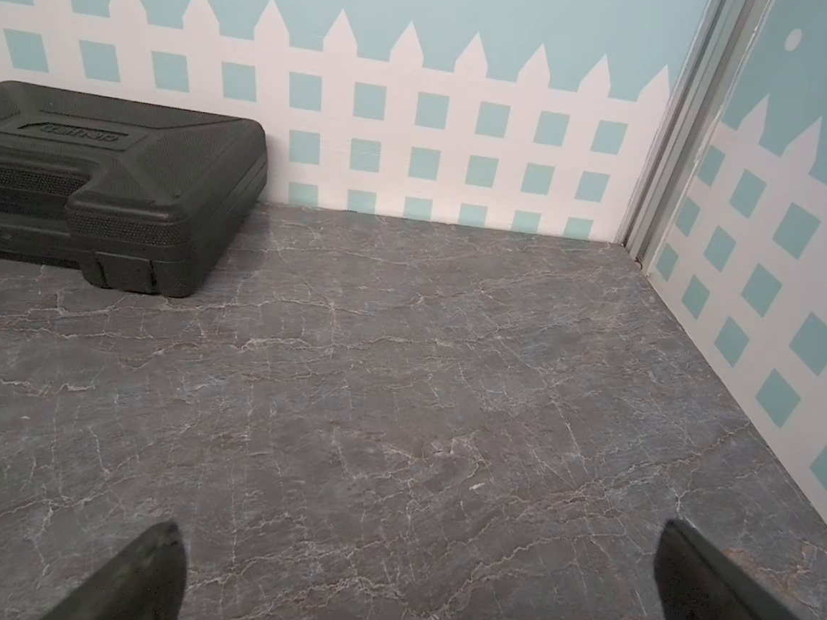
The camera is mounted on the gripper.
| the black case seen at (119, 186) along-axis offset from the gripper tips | 23 centimetres |
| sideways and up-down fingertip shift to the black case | 19 centimetres left / 1 centimetre up |
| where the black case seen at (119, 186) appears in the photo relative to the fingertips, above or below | above |
